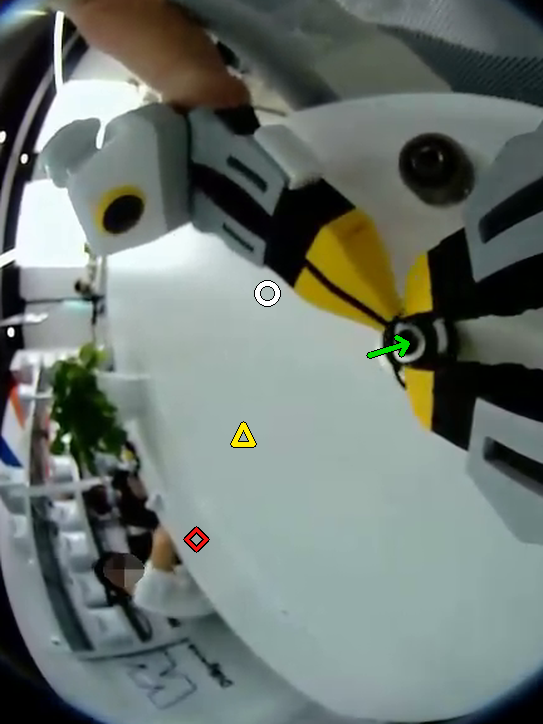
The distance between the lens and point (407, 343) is 12.2 cm.
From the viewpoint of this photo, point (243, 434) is 28.5 cm away.
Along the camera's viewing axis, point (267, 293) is 23.0 cm out.
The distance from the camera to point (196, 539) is 52.5 cm.
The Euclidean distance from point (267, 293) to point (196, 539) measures 60.0 cm.
